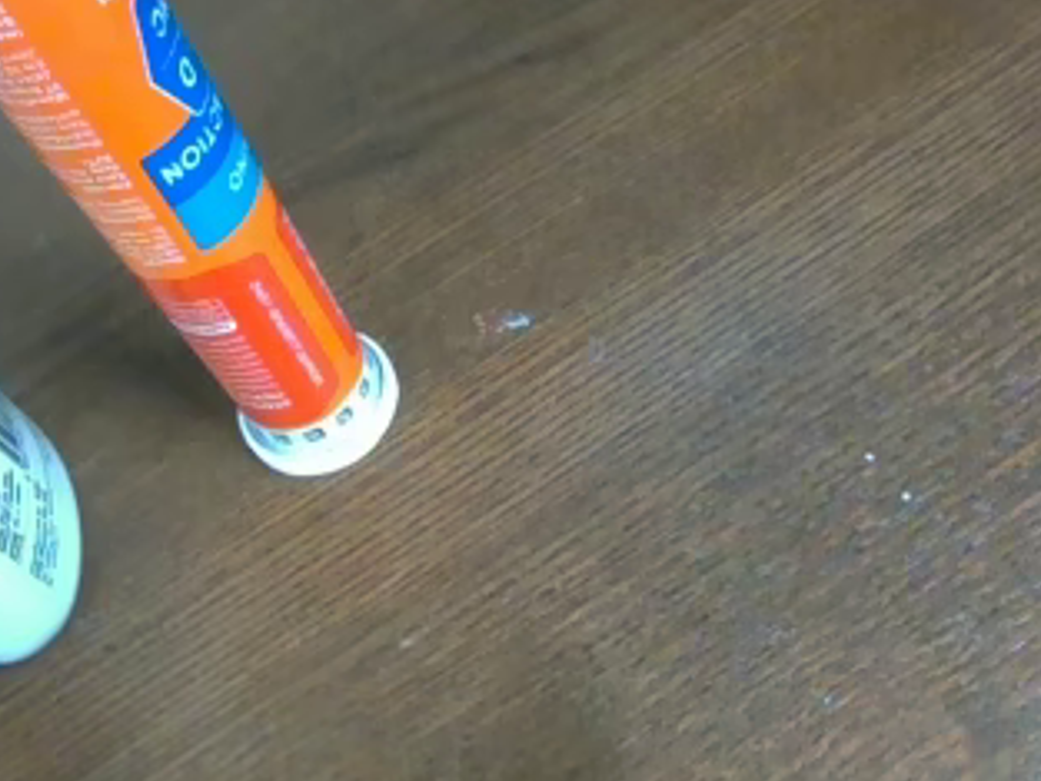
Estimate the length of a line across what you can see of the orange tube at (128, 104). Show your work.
Actual span ≈ 2.7 cm
Endpoints: (49, 165), (197, 52)
Span in the image = sqrt((197 - 49)^2 + (165 - 52)^2) = 186 px
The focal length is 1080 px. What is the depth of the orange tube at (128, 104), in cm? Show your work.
Distance = focal length * actual span / span in the image = 1080 * 2.7 / 186 = 15.7 cm
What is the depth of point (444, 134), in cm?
26.8
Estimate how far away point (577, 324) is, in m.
0.231
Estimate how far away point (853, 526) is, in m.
0.195
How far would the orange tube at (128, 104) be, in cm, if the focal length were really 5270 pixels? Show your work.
Distance = focal length * actual span / span in the image = 5270 * 2.7 / 186 = 76.5 cm
